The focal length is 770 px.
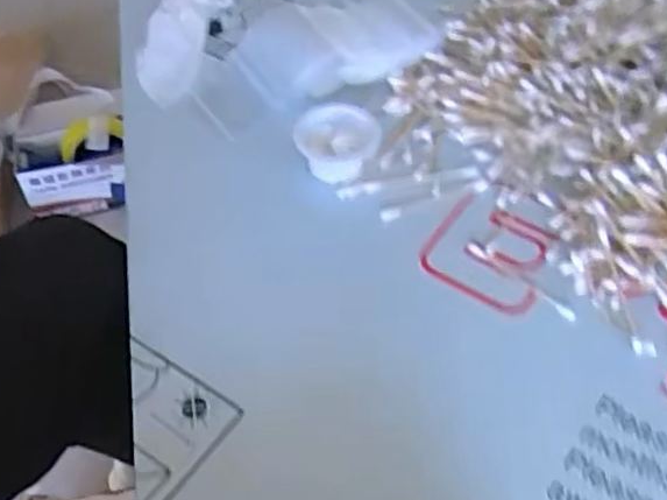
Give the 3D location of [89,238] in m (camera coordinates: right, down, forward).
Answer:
(-0.161, -0.008, 0.496)

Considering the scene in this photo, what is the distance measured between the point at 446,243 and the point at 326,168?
9.1 centimetres

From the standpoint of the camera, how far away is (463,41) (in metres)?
0.582

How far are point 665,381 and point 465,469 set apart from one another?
0.116 metres

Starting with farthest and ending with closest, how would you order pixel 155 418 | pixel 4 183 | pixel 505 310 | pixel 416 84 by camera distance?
pixel 4 183
pixel 416 84
pixel 505 310
pixel 155 418

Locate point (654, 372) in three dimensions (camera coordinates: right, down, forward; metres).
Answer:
(0.169, 0.066, 0.422)

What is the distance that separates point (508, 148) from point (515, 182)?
0.088ft

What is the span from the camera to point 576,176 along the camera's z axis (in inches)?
19.40

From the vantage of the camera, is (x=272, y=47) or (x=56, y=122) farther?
(x=56, y=122)

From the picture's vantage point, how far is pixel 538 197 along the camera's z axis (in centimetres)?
48.4

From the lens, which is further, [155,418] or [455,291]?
[455,291]

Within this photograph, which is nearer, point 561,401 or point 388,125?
point 561,401

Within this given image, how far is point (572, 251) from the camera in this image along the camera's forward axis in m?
0.455

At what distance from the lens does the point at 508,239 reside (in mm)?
481

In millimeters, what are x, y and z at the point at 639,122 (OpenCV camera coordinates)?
(182, -75, 490)

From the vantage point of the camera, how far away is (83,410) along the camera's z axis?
61.2 centimetres

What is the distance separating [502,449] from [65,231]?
0.301m

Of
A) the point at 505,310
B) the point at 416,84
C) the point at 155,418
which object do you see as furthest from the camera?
the point at 416,84

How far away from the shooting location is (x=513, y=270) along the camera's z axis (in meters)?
0.465

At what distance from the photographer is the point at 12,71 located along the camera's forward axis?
1.343 metres

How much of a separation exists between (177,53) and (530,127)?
0.844ft

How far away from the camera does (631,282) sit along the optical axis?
0.449 metres

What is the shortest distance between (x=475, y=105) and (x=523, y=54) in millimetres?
59
